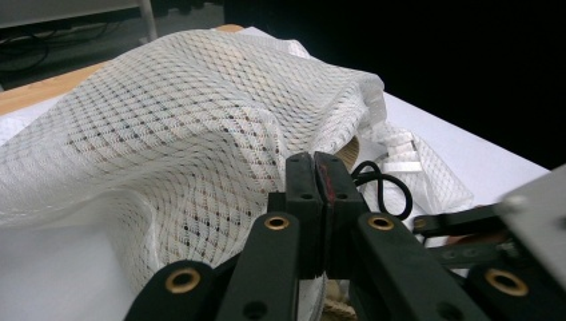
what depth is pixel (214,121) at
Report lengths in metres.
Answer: ~0.122 m
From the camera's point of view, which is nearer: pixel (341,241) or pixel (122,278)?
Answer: Pixel (341,241)
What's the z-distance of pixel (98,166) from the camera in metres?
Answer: ~0.145 m
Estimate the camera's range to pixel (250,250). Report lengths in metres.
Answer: ~0.062 m
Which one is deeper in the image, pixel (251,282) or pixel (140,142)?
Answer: Pixel (140,142)
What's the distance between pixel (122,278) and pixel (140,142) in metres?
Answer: ~0.174 m
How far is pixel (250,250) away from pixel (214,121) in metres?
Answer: ~0.073 m
